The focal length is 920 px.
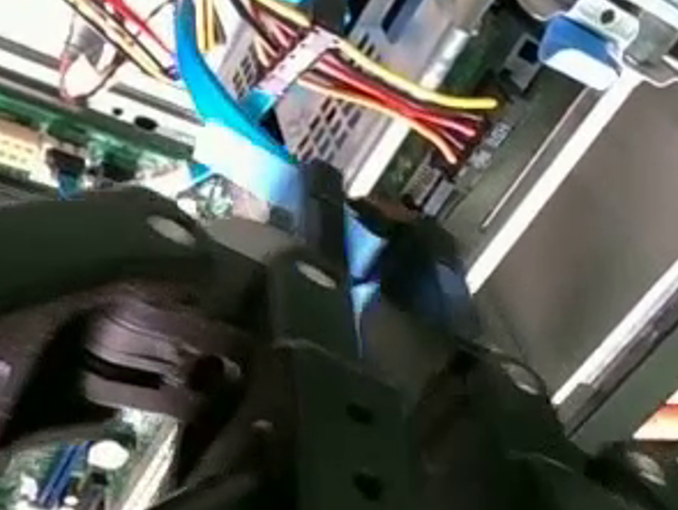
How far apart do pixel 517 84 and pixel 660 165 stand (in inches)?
3.38

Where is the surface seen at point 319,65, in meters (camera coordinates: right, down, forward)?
(-0.004, -0.038, 0.185)

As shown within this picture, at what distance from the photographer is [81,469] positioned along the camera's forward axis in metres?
0.439

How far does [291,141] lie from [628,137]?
106 mm

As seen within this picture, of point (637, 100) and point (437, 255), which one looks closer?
point (437, 255)

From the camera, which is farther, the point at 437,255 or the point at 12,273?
the point at 437,255

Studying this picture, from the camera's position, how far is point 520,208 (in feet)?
0.736

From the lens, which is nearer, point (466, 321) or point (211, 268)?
point (211, 268)

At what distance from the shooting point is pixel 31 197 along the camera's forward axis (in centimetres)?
33.7

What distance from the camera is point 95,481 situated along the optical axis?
443 millimetres

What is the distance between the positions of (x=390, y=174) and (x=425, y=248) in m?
0.073

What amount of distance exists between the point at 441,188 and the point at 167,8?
0.506 ft

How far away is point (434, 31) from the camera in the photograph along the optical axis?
20.8 cm

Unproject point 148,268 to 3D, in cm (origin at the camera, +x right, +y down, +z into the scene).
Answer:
(-2.1, 0.2, 10.1)

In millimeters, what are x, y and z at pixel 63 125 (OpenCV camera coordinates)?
(-102, -47, 335)

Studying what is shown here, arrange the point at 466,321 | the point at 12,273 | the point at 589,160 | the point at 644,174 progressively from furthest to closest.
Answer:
the point at 589,160 → the point at 644,174 → the point at 466,321 → the point at 12,273

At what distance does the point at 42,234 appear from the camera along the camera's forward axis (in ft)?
0.317

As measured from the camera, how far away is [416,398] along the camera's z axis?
5.11 inches

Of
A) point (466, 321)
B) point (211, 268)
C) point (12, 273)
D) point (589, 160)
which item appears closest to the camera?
point (12, 273)

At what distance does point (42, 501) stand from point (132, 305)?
0.385m

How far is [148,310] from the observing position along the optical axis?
103mm

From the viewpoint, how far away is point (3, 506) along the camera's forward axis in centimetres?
44.7

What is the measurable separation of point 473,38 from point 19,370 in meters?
0.141
